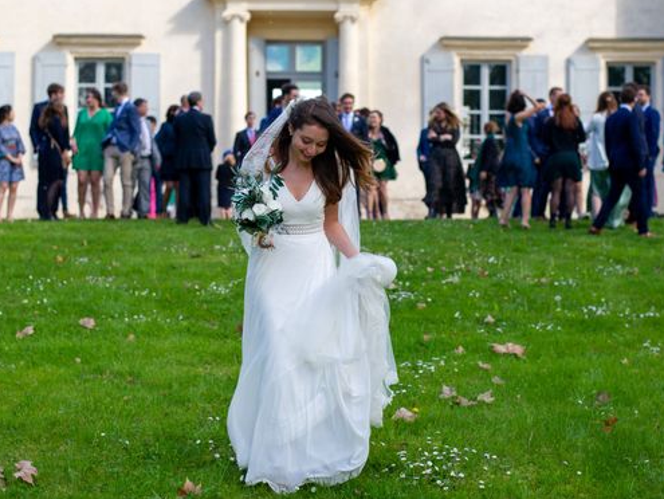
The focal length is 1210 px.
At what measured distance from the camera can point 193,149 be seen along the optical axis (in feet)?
56.1

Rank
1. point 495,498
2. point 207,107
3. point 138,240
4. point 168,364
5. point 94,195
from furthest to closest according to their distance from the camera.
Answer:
point 207,107 > point 94,195 > point 138,240 > point 168,364 > point 495,498

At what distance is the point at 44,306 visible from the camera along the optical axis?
10596 millimetres

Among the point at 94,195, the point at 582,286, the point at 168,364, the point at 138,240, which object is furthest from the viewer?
the point at 94,195

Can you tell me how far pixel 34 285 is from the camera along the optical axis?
38.3 feet

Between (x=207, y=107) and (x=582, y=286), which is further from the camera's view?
(x=207, y=107)

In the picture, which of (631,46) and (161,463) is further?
(631,46)

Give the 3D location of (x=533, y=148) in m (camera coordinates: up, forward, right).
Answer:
(1.48, 17.68, 2.95)

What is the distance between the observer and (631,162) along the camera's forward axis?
1524 centimetres

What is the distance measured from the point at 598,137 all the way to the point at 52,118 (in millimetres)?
7905

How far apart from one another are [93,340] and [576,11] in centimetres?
1872

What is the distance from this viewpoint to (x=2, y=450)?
6641 mm

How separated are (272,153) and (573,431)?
2338mm

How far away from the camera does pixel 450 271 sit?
12.5 meters

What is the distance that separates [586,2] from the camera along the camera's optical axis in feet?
84.3

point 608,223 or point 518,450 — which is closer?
point 518,450

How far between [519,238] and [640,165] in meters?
1.82

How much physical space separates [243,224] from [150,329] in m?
3.87

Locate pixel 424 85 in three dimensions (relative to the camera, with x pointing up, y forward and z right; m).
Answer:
(3.46, 25.43, 1.95)

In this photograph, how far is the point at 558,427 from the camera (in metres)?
6.99

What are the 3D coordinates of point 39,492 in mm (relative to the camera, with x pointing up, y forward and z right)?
(-1182, 5947, -1420)

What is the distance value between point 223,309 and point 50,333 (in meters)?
1.64

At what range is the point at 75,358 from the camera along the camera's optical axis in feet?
28.7
